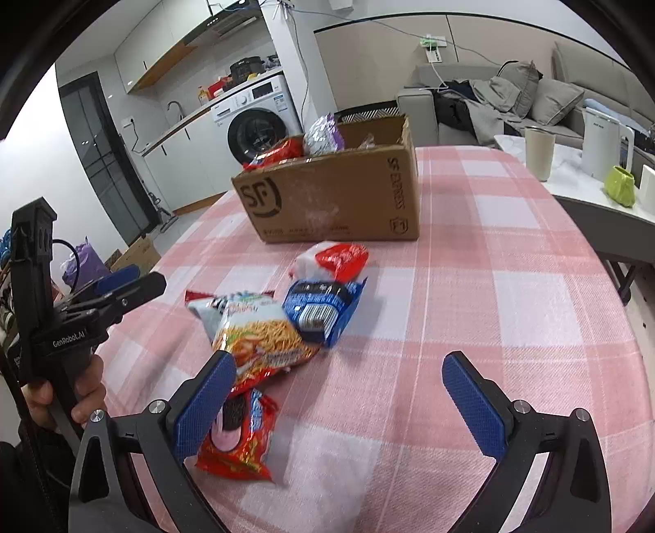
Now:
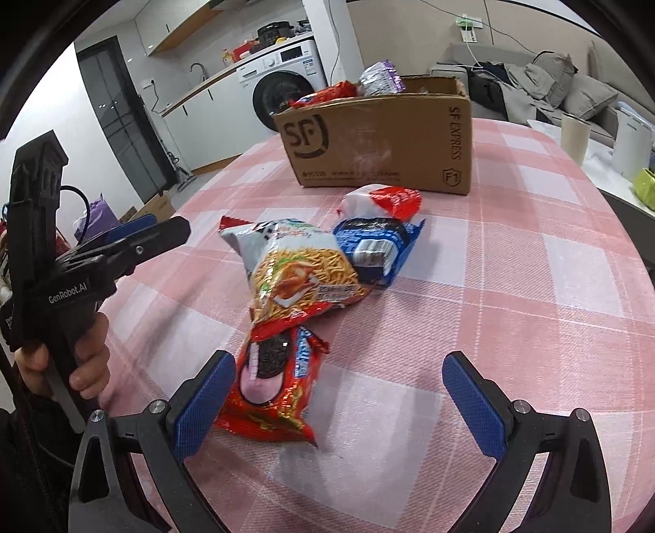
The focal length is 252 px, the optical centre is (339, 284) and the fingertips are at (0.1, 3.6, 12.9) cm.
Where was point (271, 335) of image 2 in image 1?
[230, 398]
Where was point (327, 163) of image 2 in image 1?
[283, 222]
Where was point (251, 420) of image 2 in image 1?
[222, 463]
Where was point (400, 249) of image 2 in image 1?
[340, 311]
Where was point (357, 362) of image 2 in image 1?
[306, 414]
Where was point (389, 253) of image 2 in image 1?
[329, 318]
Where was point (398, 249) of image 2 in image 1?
[338, 311]
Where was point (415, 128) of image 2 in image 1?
[357, 183]
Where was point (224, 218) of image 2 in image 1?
[188, 291]
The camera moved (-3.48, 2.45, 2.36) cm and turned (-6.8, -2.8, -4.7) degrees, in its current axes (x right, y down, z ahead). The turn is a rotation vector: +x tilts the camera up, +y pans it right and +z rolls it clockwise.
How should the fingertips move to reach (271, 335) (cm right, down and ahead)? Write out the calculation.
In image 1: (230, 398)
Lens distortion: too large to triangulate
Depth ≈ 14.0 cm
Right of the camera ≈ -3.9 cm
Down from the camera ≈ 3.0 cm
Offset = (right, down, depth) - fingertips = (-3.9, 3.0, 14.0) - (0.1, 3.6, 12.9) = (-4.0, -0.6, 1.1) cm
Would closing now pinch that exact spot? maybe
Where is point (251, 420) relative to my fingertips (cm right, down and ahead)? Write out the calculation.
In image 1: (222, 463)
Lens distortion: too large to triangulate
Depth ≈ 12.4 cm
Right of the camera ≈ -5.1 cm
Down from the camera ≈ 7.9 cm
Offset = (right, down, depth) - fingertips = (-5.1, 7.9, 12.4) - (0.1, 3.6, 12.9) = (-5.2, 4.3, -0.5) cm
Would closing now pinch that exact spot? no
